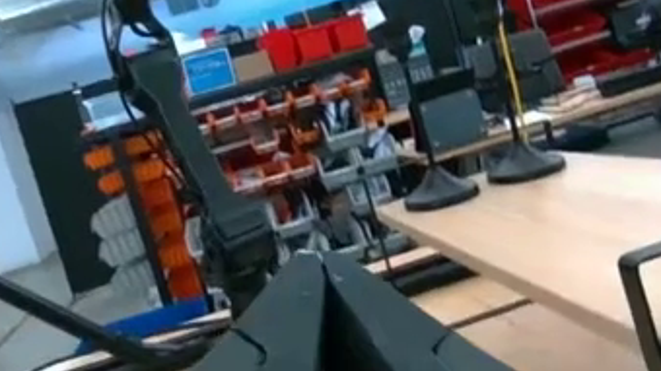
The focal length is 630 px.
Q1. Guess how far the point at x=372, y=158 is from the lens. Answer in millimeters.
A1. 2412

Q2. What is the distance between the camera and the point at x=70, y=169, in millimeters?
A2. 3624

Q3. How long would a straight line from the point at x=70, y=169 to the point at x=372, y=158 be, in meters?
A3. 2.101

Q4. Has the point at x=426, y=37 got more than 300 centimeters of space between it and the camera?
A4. Yes

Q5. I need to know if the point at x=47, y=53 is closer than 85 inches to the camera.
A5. No

